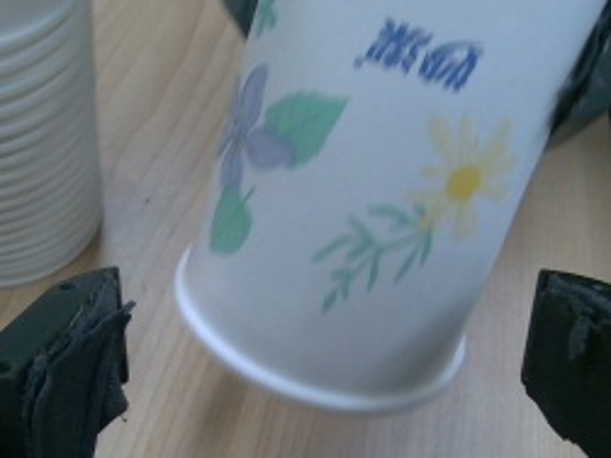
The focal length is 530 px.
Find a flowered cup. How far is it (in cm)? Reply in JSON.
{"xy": [385, 135], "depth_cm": 8.0}
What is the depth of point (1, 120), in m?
0.123
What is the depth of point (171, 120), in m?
0.233
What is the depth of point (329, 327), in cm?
9.4
